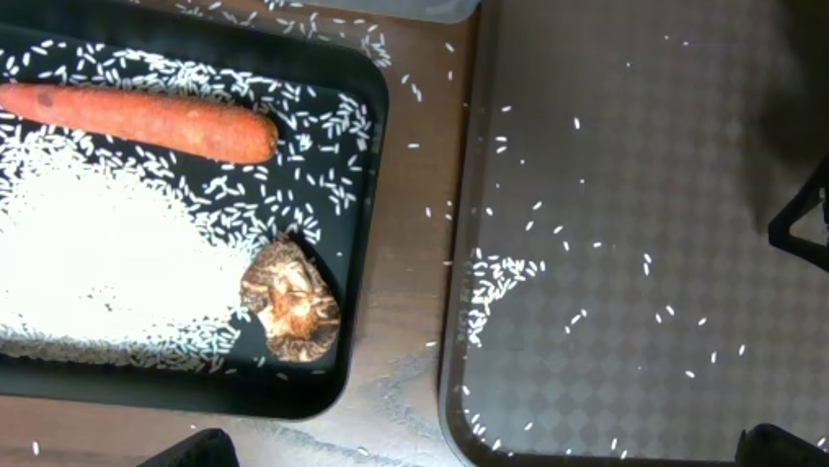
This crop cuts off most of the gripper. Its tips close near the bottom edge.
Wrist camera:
- In the wrist camera image, what side-to-side and up-down translation aligns the tool tip with the carrot seen at 214,129 (centimeters)? Digits only. Count right and up as positive.
= -13.5, 1.8
- How far ahead of the fingertips is the carrot seen at 214,129, measured along the gripper's pointing direction (centimeters)? Digits only.
= 19.3
